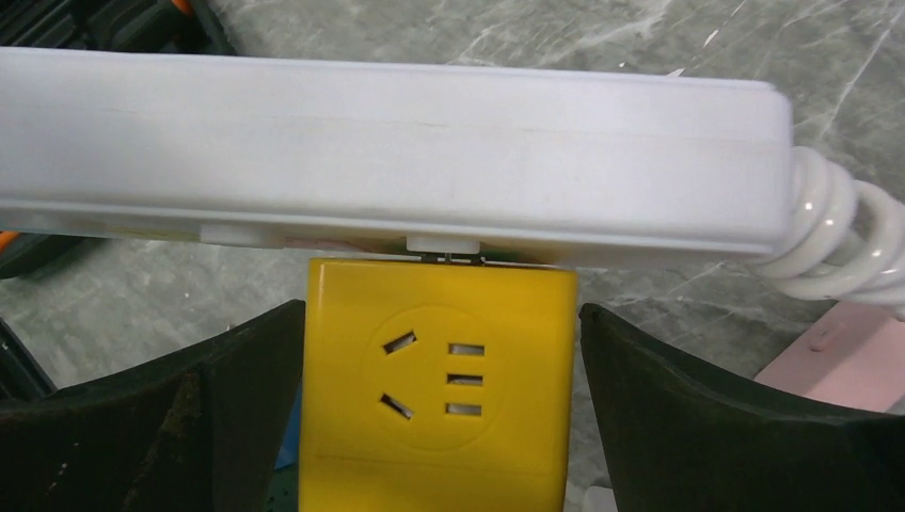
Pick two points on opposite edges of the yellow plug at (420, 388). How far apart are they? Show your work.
Real size ~ 5.3 cm
Edges: (304, 384), (568, 395)
Size in the image = sqrt((568 - 304)**2 + (395 - 384)**2) = 264 px
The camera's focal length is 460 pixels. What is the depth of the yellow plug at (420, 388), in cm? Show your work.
Distance from the camera = focal length * real size / size in the image = 460 * 5.3 / 264 = 9.2 cm
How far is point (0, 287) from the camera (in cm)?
34.4
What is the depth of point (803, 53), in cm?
25.7
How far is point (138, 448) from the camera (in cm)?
7.0
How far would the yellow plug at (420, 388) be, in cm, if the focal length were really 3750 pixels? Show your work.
Distance from the camera = focal length * real size / size in the image = 3750 * 5.3 / 264 = 75.3 cm
